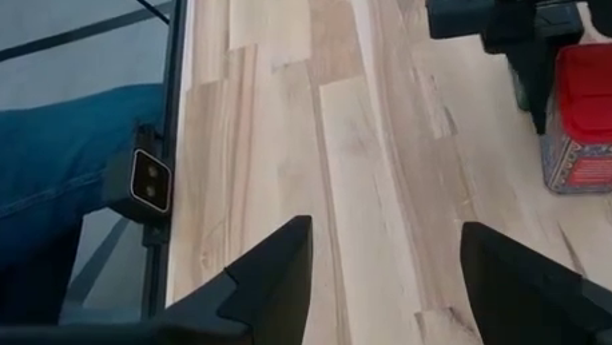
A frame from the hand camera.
Estimate the camera's range to the red flip lid seen at [604, 114]. Answer: 21.5 cm
Estimate how far from the lens the surface at [532, 162] is. Answer: 30.0 cm
Going by depth from the camera, is the surface at [150, 106] the nearer one relative to the surface at [540, 74]? Reply YES or NO. Answer: NO
Range to the surface at [573, 16]? Answer: 24.7 cm
Find the depth of the surface at [560, 141]. Answer: 23.5 cm
